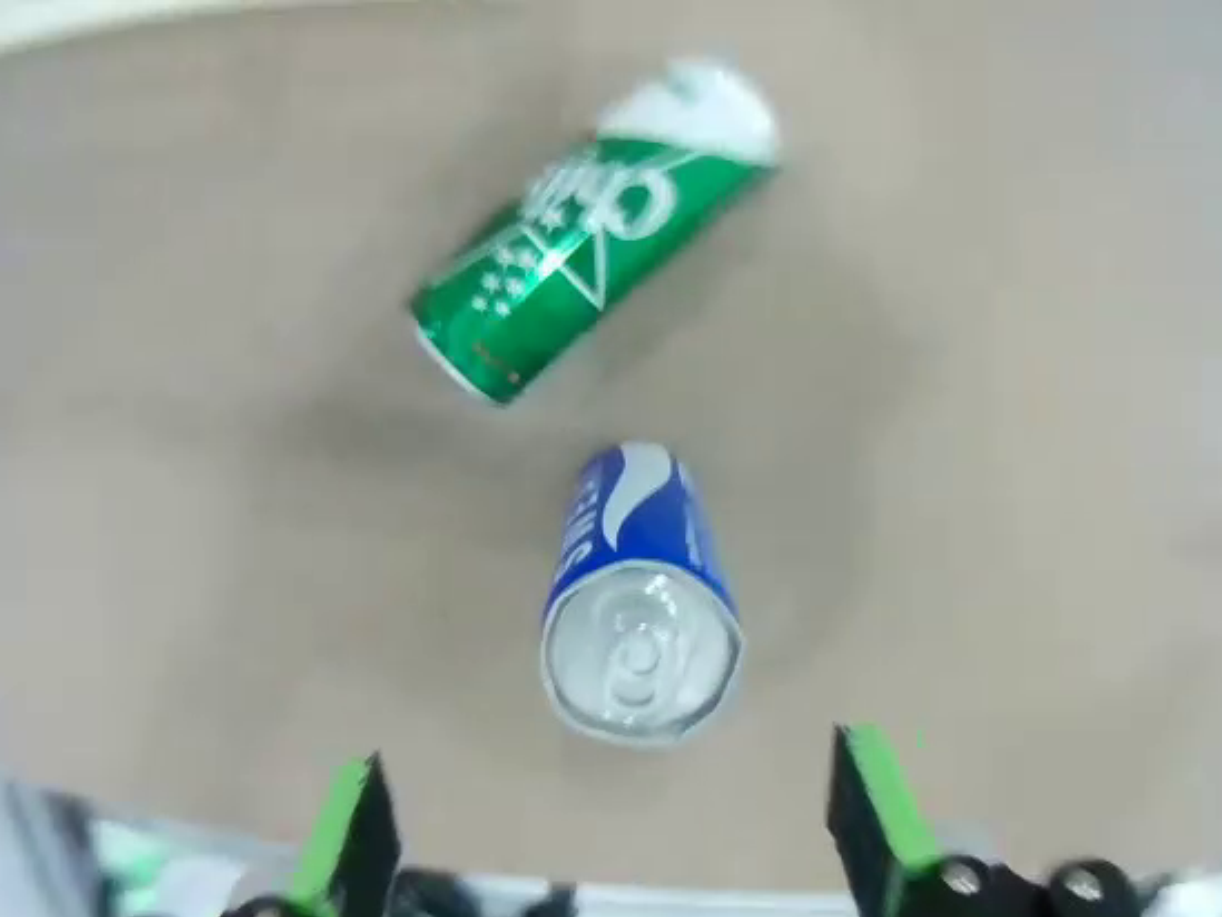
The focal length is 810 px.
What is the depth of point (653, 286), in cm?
29.1
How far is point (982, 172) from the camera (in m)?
0.264
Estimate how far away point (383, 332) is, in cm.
30.3
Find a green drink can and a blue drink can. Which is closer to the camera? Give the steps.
Green drink can: pixel (686, 143), depth: about 22.6 cm
Blue drink can: pixel (642, 644), depth: about 19.6 cm
Comparison: 19.6 < 22.6
Closer: blue drink can
